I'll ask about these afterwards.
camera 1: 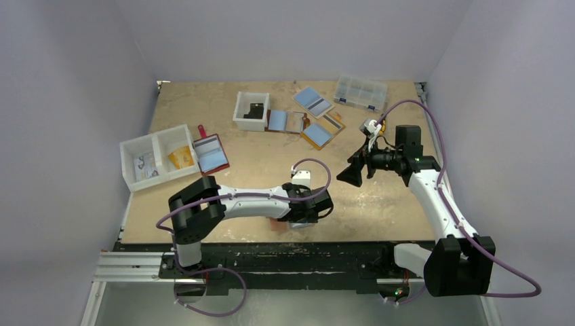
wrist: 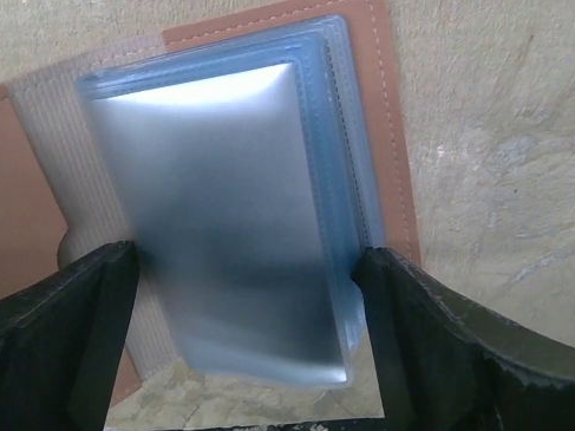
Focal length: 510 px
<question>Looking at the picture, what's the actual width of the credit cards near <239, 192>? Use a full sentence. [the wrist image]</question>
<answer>The width across the credit cards near <239, 192> works out to 72 mm.</answer>
